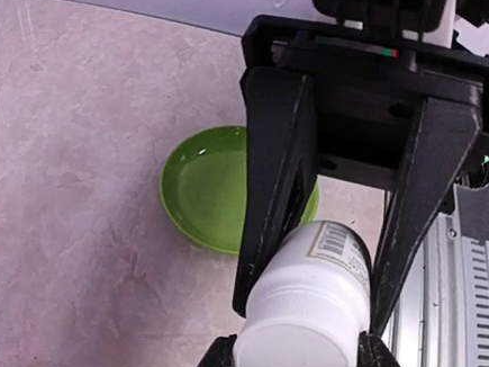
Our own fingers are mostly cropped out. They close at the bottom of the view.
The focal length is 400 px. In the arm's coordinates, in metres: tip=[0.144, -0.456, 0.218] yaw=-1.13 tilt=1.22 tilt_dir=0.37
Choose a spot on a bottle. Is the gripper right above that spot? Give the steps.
Bottle: pixel (309, 301)
Spot straight below the gripper: (297, 352)
Offset right in the image: about -0.002 m
Offset up in the image: about 0.005 m
Image right, in the arm's axes = (cos(yaw), sin(yaw)) = (cos(-1.13), sin(-1.13)) = (0.427, -0.904)
Image up, in the arm's axes = (-sin(yaw), cos(yaw)) = (0.904, 0.427)
Move = offset right * image right + offset up * image up = -0.002 * (0.427, -0.904) + 0.005 * (0.904, 0.427) = (0.004, 0.004) m
Target = tip + move = (0.144, -0.456) + (0.004, 0.004) = (0.148, -0.452) m
Length of the move = sqrt(0.004^2 + 0.004^2) = 0.006 m
Lined up (within 0.02 m)? 0.006 < 0.02, so yes
